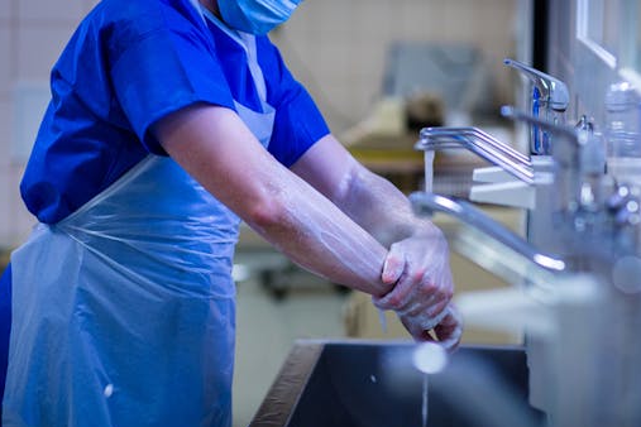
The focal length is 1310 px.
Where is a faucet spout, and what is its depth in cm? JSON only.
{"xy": [483, 226], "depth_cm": 156.8}
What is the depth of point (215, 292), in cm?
221.0
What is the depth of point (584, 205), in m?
1.583
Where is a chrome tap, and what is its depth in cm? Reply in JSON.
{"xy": [478, 148], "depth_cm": 192.0}
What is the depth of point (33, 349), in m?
2.104
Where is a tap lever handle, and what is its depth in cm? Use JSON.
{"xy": [544, 85], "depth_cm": 204.5}
